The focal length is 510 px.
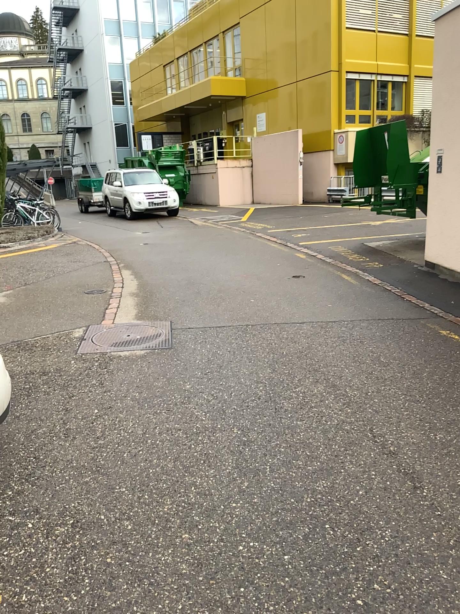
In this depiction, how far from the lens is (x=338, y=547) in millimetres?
2148

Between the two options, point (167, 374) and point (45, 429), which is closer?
point (45, 429)

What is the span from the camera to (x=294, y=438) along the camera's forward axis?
3.01 metres

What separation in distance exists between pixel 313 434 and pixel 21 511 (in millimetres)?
1638

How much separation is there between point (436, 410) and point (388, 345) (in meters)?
1.24

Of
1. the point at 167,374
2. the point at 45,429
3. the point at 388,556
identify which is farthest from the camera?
the point at 167,374

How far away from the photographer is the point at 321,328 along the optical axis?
4883 millimetres

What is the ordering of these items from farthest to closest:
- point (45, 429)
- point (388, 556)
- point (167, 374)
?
point (167, 374)
point (45, 429)
point (388, 556)

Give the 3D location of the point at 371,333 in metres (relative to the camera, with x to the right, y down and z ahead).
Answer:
(1.34, 0.31, 4.80)

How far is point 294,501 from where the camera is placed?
2443mm

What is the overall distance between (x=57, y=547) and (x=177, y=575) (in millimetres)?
557

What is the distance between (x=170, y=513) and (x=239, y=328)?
265 centimetres

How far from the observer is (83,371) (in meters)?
4.03

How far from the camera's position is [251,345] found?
449cm

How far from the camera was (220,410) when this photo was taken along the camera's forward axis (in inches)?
133

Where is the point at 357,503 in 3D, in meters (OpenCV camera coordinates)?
(0.61, 0.97, 2.42)

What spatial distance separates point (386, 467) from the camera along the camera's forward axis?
270 centimetres

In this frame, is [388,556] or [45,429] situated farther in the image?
[45,429]

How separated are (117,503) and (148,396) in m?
1.18

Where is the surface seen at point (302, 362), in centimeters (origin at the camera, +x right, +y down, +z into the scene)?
(59, 50, 414)

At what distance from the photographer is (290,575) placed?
2010 millimetres

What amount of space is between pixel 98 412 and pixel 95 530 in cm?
115
